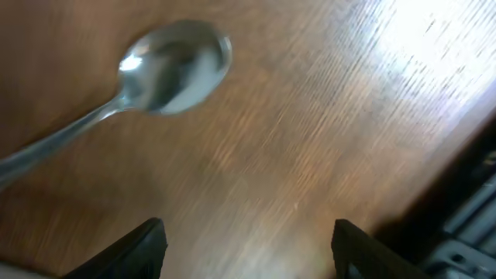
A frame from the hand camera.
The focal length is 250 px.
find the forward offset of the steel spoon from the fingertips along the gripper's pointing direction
65 millimetres.
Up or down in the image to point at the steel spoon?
Up.
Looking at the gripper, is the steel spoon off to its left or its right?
Left.
